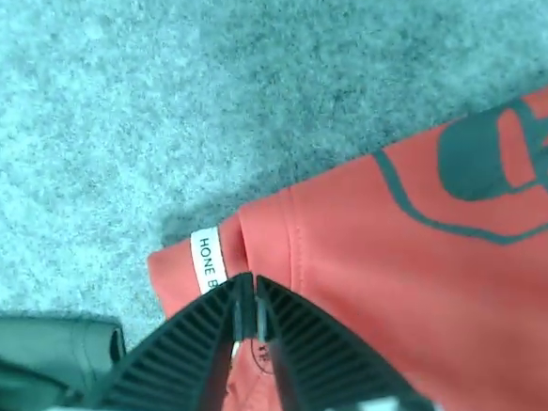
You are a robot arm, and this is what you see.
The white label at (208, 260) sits 15 centimetres from the camera.
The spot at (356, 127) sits 16 centimetres from the camera.
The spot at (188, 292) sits 15 centimetres from the camera.
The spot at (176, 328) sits 10 centimetres from the camera.
